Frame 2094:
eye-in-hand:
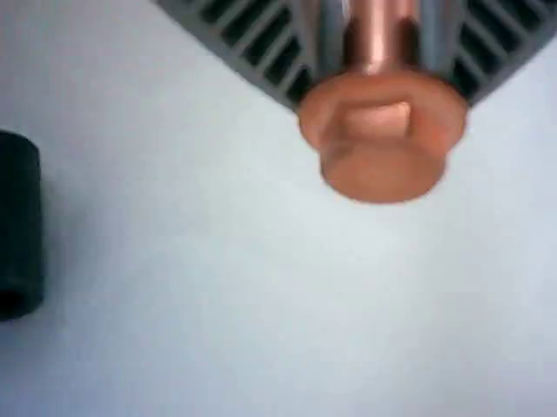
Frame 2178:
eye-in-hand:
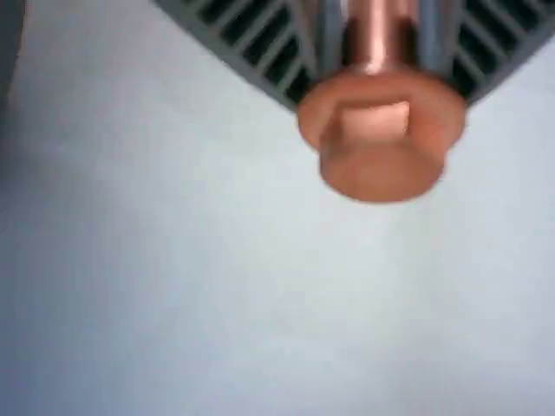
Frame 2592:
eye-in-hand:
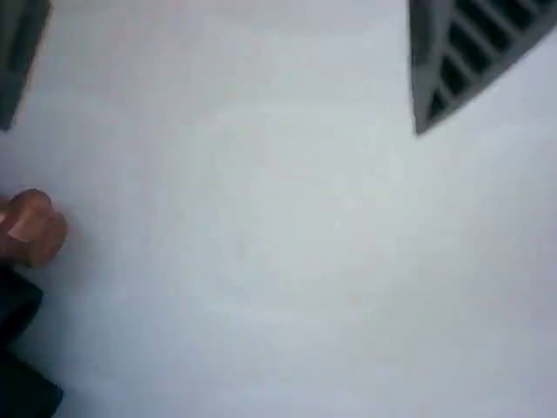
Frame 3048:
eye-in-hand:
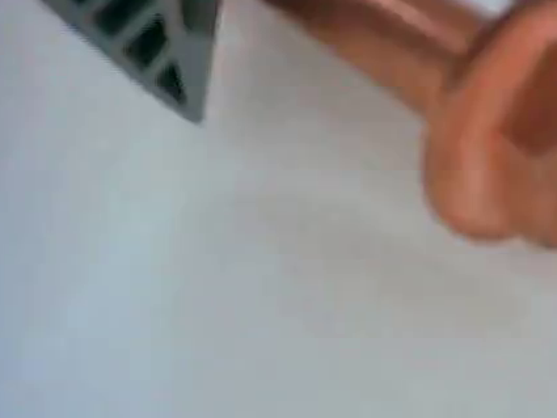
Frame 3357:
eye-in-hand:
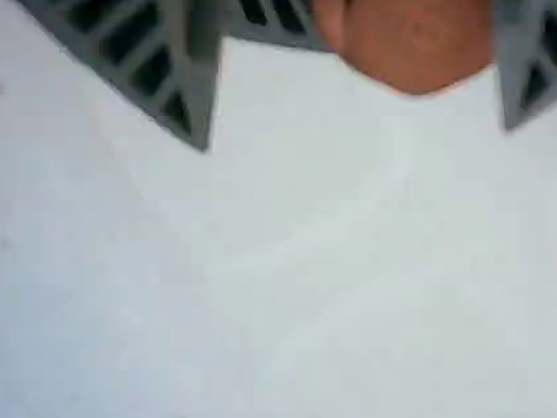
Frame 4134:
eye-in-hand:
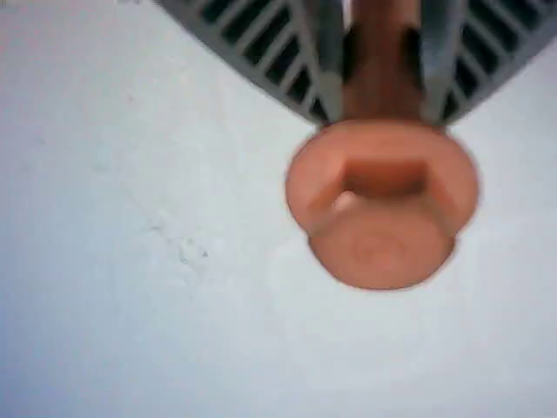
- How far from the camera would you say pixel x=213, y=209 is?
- About 24.3 cm
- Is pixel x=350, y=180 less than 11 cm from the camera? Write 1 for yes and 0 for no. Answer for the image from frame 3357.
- 0
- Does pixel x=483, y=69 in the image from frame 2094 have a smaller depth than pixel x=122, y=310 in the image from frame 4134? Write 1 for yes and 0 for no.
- 1
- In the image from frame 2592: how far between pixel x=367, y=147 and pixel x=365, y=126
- About 1.1 cm
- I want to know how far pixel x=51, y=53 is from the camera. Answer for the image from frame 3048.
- About 11.6 cm
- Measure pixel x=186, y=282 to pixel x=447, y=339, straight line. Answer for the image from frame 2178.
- About 13.7 cm
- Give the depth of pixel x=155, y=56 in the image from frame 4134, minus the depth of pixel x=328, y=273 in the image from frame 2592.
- 3.6 cm
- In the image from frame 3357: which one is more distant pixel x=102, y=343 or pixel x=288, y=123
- Pixel x=288, y=123
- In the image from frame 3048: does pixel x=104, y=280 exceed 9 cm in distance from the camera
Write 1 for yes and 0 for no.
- 1
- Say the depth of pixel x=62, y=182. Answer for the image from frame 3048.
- About 12.4 cm
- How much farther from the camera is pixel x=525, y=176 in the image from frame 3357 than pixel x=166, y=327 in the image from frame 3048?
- 12.7 cm
